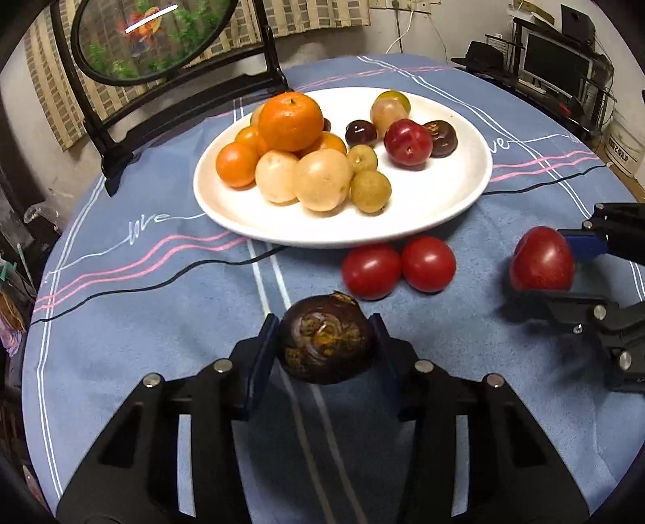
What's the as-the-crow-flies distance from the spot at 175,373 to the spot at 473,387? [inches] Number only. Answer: 6
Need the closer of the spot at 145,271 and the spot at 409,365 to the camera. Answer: spot at 409,365
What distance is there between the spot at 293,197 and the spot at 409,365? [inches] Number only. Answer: 5
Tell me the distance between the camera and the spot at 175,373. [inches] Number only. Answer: 5
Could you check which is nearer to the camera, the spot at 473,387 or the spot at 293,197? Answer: spot at 473,387
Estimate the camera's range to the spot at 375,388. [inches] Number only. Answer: 4
